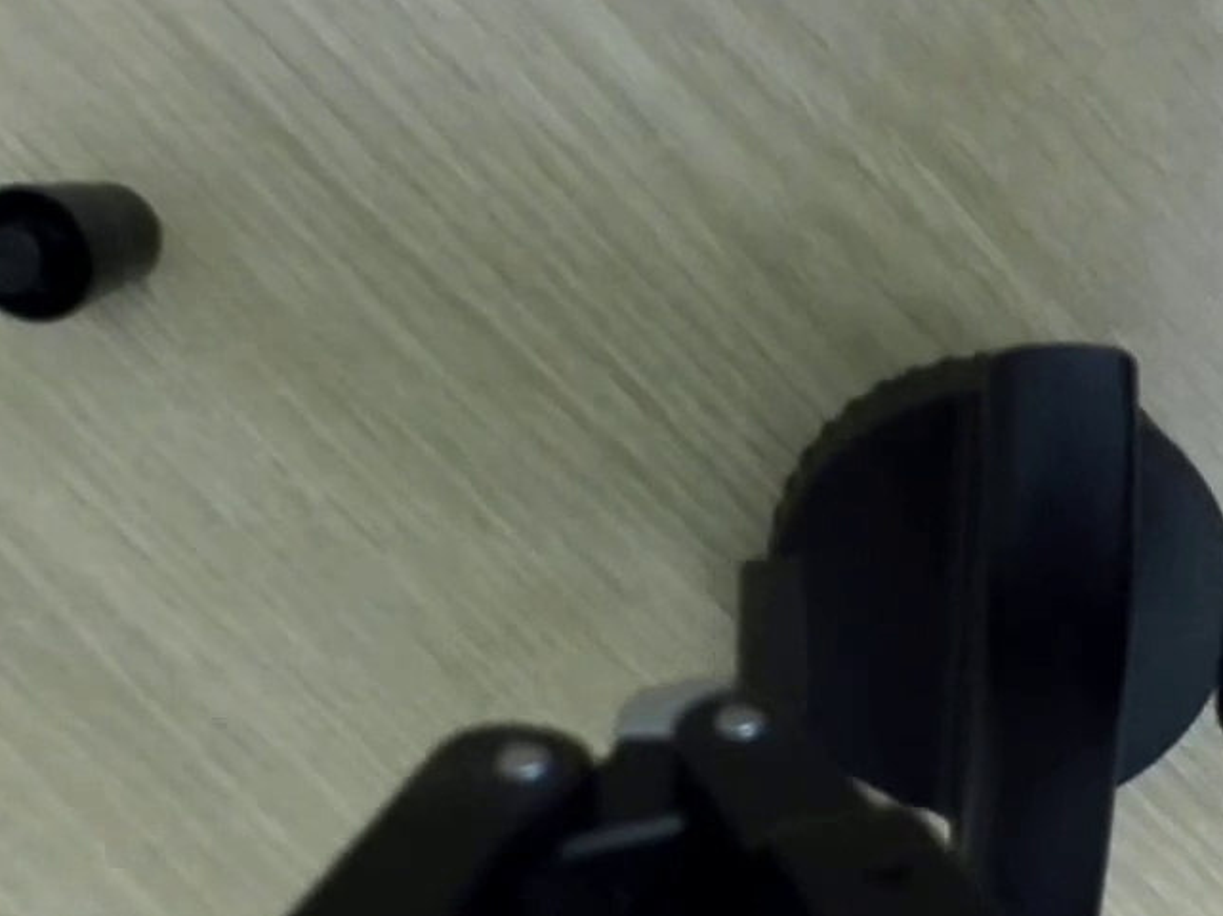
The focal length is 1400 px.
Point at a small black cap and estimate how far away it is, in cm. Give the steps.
Location: (63, 235)
Endpoints: (61, 184), (61, 317)
Size in pixels = 317 - 184 = 133 px
Physical size ≈ 1.8 cm
Distance = focal length · physical size / size in pixels = 1400 · 1.8 / 133 = 18.9 cm
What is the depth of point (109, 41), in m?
0.199
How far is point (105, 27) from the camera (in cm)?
19.9
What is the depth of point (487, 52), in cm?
19.8
